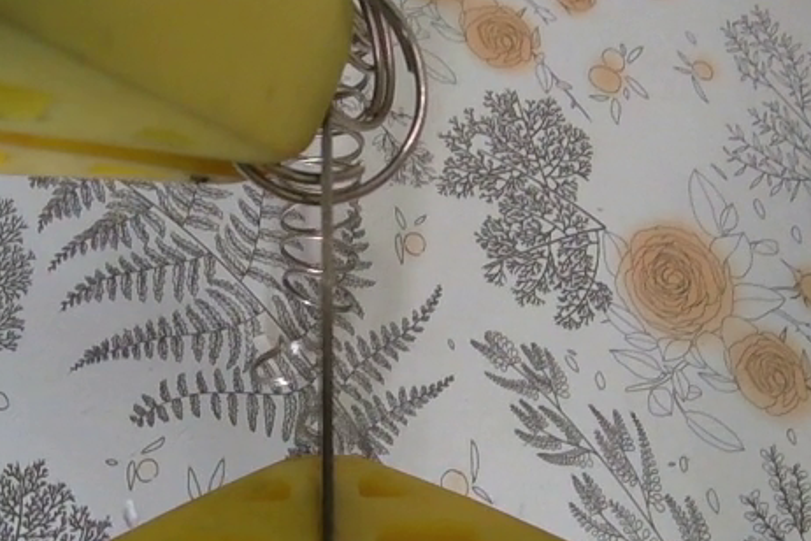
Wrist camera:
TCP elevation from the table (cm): 10.5
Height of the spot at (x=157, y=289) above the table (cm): 0.0
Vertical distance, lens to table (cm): 20.3
